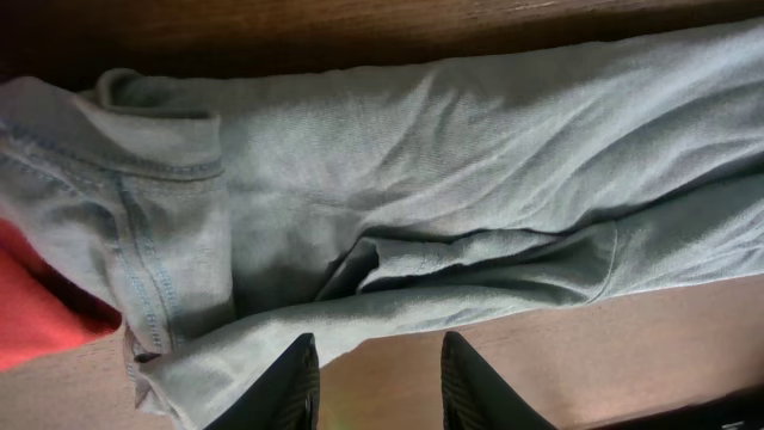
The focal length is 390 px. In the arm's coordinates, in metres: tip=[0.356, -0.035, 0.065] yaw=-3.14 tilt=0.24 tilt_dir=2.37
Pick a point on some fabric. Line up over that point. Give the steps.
Fabric: at (54, 318)
Where the gripper would land: (352, 208)
Offset right in the picture ≈ -0.105 m
Offset up in the picture ≈ -0.024 m
Picture right, in the arm's axes = (cos(yaw), sin(yaw)) = (cos(-3.14), sin(-3.14)) = (-1.000, -0.002)
Picture up, in the arm's axes = (-sin(yaw), cos(yaw)) = (0.002, -1.000)
Move = offset right × picture right + offset up × picture up = -0.105 × (-1.000, -0.002) + (-0.024) × (0.002, -1.000) = (0.105, 0.024) m
Target = tip + move = (0.356, -0.035) + (0.105, 0.024) = (0.461, -0.011) m
Distance to move = √(0.105² + 0.024²) = 0.108 m
Lined up already (within 0.02 m)? 0.108 ≥ 0.02, so no
